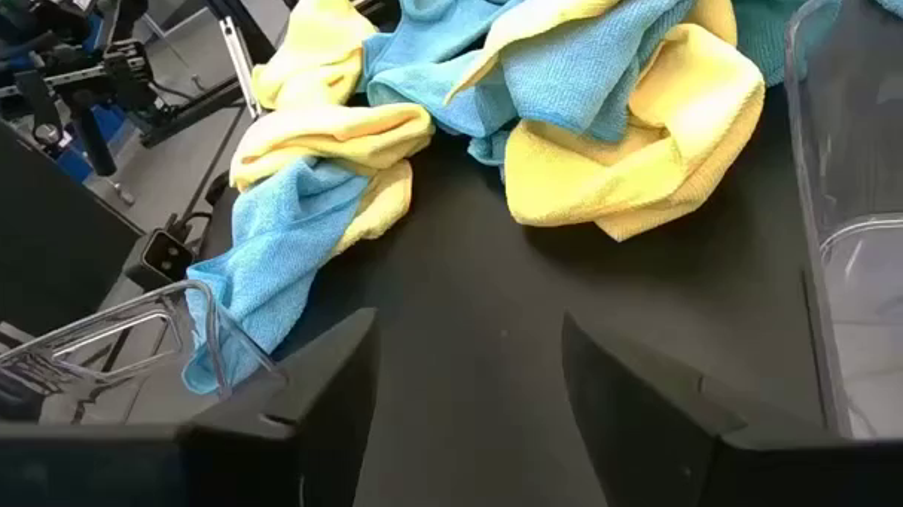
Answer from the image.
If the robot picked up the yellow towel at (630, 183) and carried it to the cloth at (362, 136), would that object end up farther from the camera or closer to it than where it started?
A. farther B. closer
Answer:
A. farther
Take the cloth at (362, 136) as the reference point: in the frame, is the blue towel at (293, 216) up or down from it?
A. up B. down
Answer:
B. down
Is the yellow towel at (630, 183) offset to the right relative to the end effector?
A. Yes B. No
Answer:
A. Yes
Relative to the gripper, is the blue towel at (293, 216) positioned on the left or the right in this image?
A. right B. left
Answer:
B. left
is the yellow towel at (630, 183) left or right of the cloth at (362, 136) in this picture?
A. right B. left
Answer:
A. right
